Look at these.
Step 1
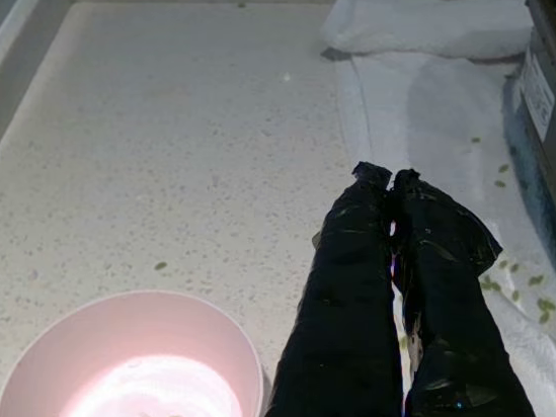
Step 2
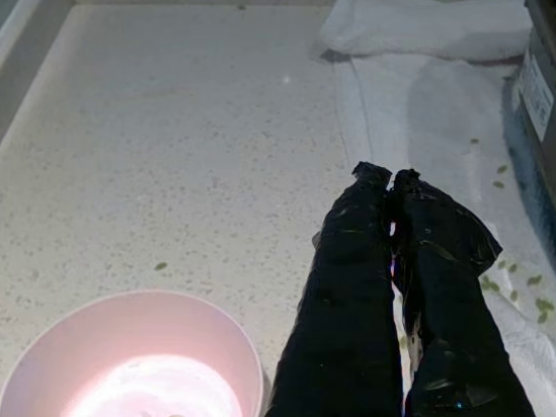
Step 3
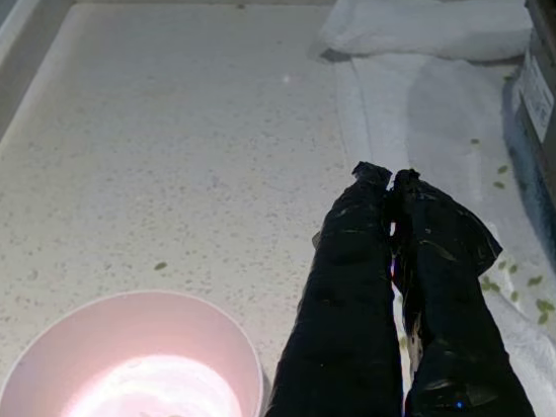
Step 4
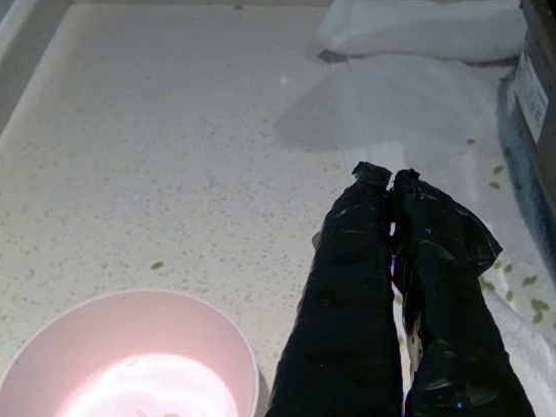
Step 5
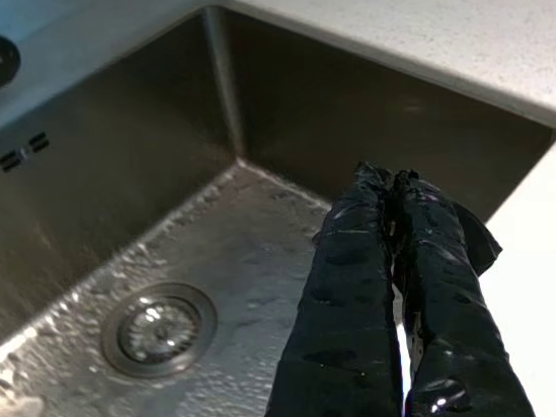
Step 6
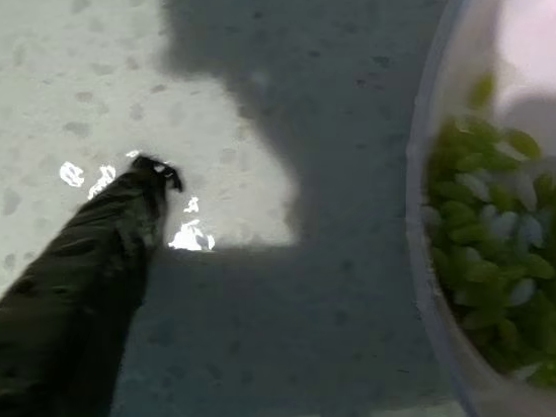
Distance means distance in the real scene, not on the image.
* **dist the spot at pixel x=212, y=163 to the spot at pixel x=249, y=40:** 3 cm
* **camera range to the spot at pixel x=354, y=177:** 14 cm
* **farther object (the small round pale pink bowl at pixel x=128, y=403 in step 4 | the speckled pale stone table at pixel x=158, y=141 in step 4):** The speckled pale stone table
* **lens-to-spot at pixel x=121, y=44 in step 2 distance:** 61 cm
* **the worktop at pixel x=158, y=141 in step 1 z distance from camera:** 50 cm
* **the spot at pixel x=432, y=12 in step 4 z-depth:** 58 cm
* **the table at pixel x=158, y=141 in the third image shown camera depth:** 50 cm
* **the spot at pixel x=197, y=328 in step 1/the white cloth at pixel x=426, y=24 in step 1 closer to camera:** The spot at pixel x=197, y=328 in step 1
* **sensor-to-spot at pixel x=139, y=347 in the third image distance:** 35 cm
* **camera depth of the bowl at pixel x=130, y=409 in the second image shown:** 34 cm
